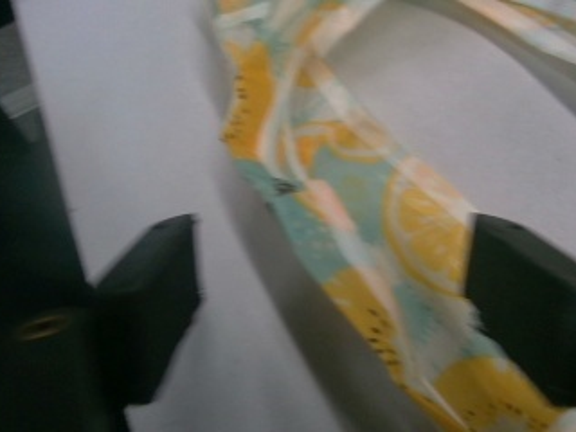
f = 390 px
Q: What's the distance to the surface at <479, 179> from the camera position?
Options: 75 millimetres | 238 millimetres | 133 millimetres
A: 133 millimetres
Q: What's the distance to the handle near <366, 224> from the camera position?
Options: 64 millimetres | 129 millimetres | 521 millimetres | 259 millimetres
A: 129 millimetres
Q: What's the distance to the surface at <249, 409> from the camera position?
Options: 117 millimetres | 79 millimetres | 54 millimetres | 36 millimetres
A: 117 millimetres
